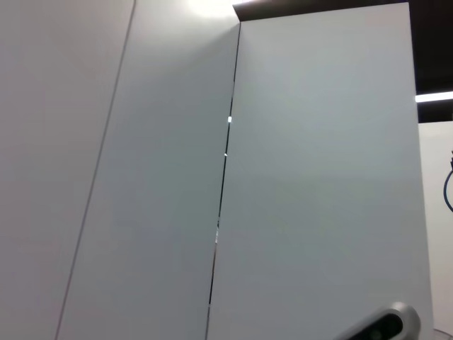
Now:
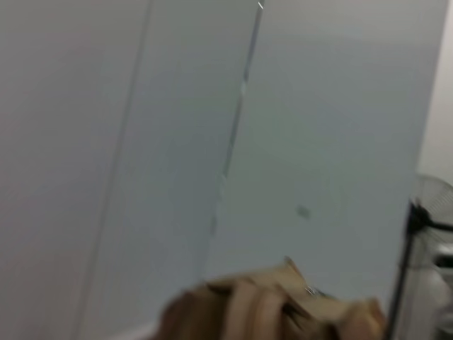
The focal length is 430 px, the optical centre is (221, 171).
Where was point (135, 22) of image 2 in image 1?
[109, 192]
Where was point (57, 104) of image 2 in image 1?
[0, 298]
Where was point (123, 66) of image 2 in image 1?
[93, 242]
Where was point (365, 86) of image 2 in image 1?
[372, 243]
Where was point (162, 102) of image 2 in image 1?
[142, 281]
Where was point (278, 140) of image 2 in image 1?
[284, 316]
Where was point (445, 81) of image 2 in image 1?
[437, 234]
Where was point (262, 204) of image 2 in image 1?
out of view
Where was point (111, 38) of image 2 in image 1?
[78, 211]
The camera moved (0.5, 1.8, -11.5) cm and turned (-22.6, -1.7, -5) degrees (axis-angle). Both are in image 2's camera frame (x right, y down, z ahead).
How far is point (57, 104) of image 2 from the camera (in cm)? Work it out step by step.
Same point in image 1: (0, 298)
Lens distortion: small
Corrected for the turn = (0, 298) rotated by (22.6, 1.7, 5) degrees = (19, 106)
Shift in x = 19 − 57 = -38 px
Pixels from centre = 19 − 221 = -202 px
Depth = (focal length × move right − pixels from centre × move ahead) ÷ shift = (430 × 0.5 − (-202) × (-11.5)) ÷ (-38) = (215 − 2323) ÷ (-38) = -2108 ÷ (-38) = 55.5 cm
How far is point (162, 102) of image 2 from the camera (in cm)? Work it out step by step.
Same point in image 1: (142, 281)
Lens distortion: small
Corrected for the turn = (142, 281) rotated by (22.6, 1.7, 5) degrees = (155, 102)
Shift in x = 155 − 162 = -7 px, too small to triangulate
Depth ≈ 78.5 cm
